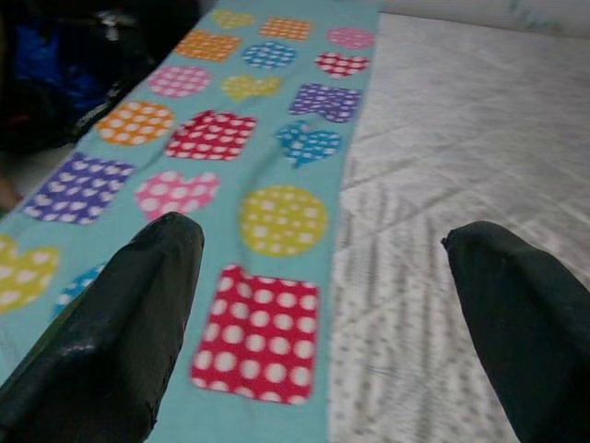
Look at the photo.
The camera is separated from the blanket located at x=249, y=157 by 63.9 cm.
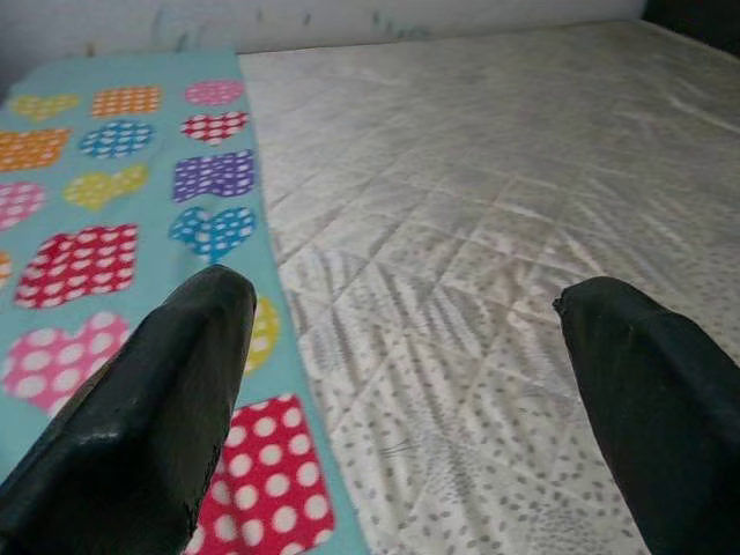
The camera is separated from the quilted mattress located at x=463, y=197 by 74.9 cm.
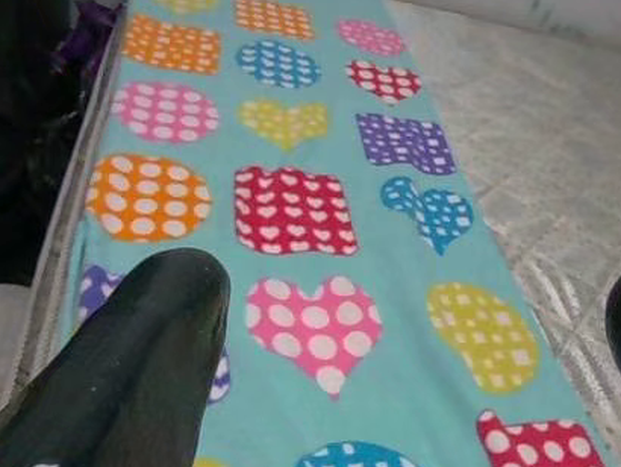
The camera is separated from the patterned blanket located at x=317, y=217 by 68.8 cm.
